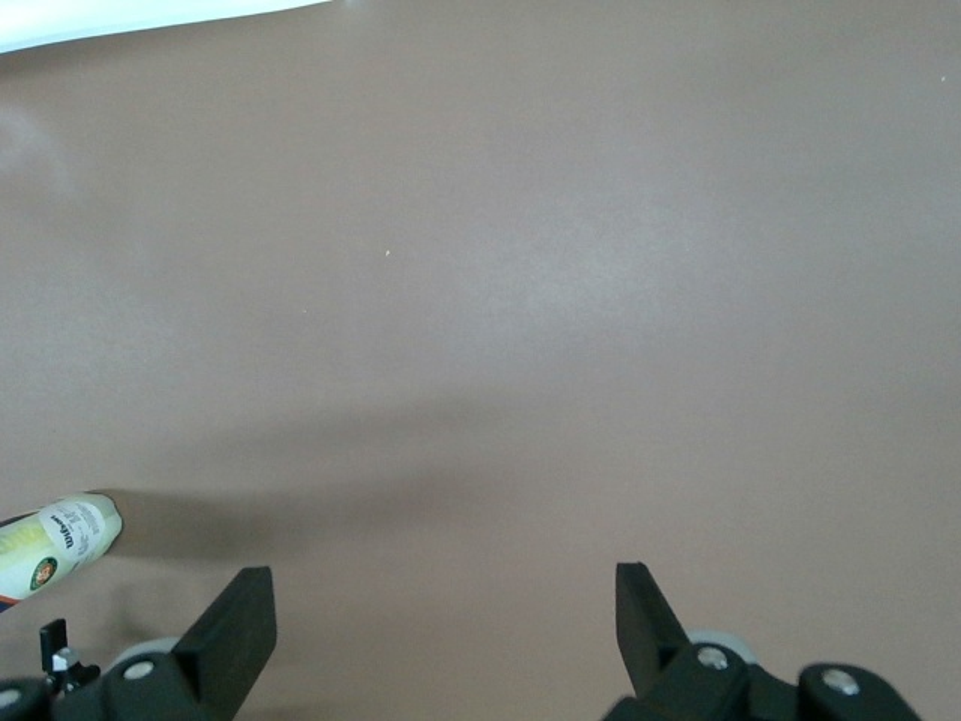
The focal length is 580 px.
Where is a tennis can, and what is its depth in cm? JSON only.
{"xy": [62, 539], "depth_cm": 53.7}
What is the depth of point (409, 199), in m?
0.605
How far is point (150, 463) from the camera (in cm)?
62.6
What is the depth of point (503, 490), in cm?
62.3
